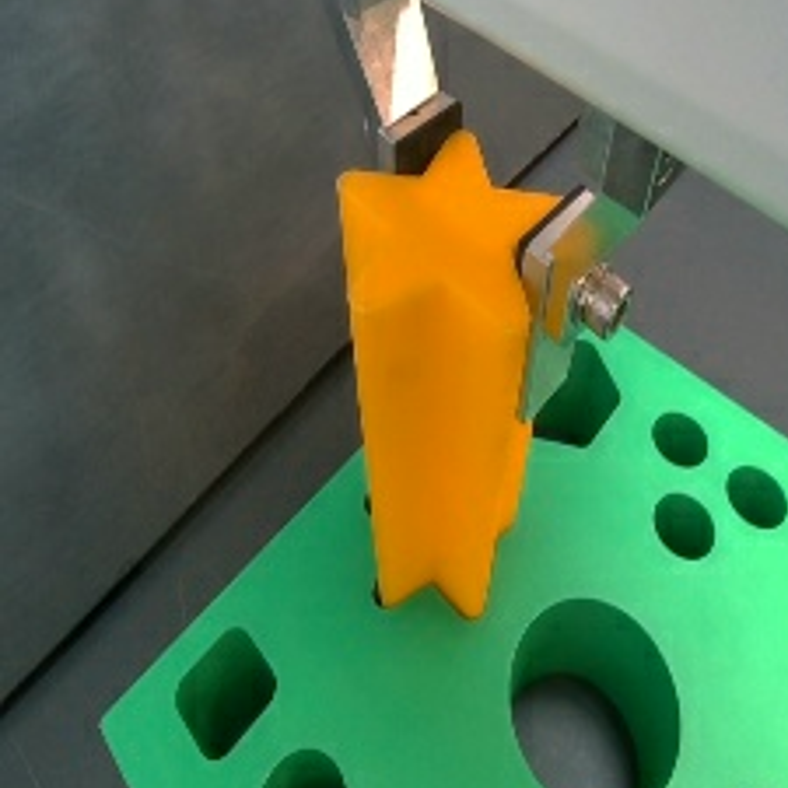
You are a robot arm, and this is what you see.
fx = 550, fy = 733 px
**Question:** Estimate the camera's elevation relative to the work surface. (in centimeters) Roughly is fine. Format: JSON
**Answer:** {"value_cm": 22}

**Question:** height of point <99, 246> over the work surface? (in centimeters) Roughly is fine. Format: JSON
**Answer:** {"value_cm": 8}

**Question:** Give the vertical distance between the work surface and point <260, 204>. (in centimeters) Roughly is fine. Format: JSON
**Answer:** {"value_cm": 6}

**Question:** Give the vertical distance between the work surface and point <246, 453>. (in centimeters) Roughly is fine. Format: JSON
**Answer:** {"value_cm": 0}

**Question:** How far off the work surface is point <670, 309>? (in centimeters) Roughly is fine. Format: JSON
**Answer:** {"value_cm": 0}

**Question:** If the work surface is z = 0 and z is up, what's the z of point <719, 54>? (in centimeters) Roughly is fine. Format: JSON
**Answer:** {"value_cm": 20}

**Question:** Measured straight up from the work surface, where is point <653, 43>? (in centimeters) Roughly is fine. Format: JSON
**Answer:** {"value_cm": 20}

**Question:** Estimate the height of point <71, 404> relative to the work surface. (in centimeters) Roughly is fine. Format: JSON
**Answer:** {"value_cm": 5}

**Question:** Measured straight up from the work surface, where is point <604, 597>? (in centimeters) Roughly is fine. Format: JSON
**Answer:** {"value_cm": 5}

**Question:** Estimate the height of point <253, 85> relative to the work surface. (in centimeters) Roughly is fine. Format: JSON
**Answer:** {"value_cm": 9}

